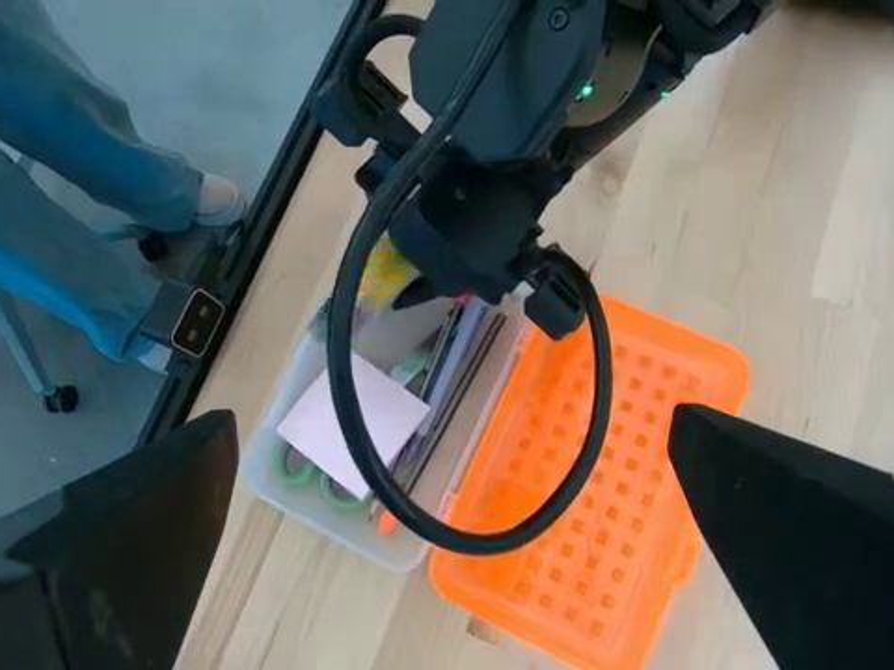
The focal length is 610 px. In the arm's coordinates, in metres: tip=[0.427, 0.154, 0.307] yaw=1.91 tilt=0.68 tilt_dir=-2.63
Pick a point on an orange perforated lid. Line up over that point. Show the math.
Orange perforated lid: at (574, 594)
Going straight down, the gripper lands at: (482, 504)
Offset right in the picture ≈ 0.055 m
Offset up in the picture ≈ -0.054 m
Picture right, in the arm's axes = (cos(yaw), sin(yaw)) = (cos(1.91), sin(1.91)) = (-0.333, 0.943)
Picture up, in the arm's axes = (-sin(yaw), cos(yaw)) = (-0.943, -0.333)
Move = offset right × picture right + offset up × picture up = 0.055 × (-0.333, 0.943) + (-0.054) × (-0.943, -0.333) = (0.033, 0.070) m
Goal = tip + move = (0.427, 0.154) + (0.033, 0.070) = (0.460, 0.224) m
Distance to move = √(0.033² + 0.070²) = 0.077 m
Lined up before moving (within 0.02 m)? 0.077 ≥ 0.02, so no
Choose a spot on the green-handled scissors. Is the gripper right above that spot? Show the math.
Green-handled scissors: at (300, 471)
Going straight down, the gripper lands at: (482, 504)
Offset right in the picture ≈ -0.122 m
Offset up in the picture ≈ 0.021 m
Picture right, in the arm's axes = (cos(yaw), sin(yaw)) = (cos(1.91), sin(1.91)) = (-0.333, 0.943)
Picture up, in the arm's axes = (-sin(yaw), cos(yaw)) = (-0.943, -0.333)
Move = offset right × picture right + offset up × picture up = -0.122 × (-0.333, 0.943) + 0.021 × (-0.943, -0.333) = (0.021, -0.122) m
Goal = tip + move = (0.427, 0.154) + (0.021, -0.122) = (0.448, 0.032) m
Distance to move = √(0.021² + (-0.122)²) = 0.124 m
Lined up (within 0.02 m)? 0.124 ≥ 0.02, so no
